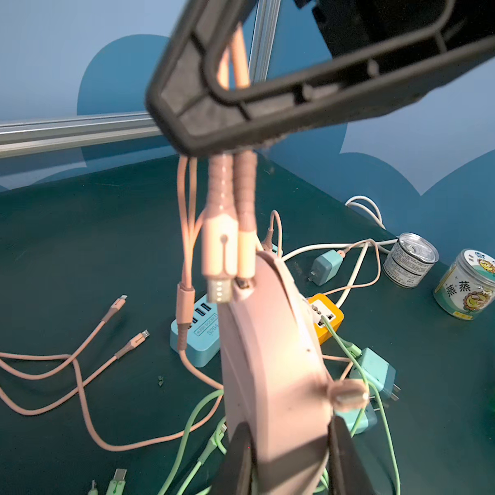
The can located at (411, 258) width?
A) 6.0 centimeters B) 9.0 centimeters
B)
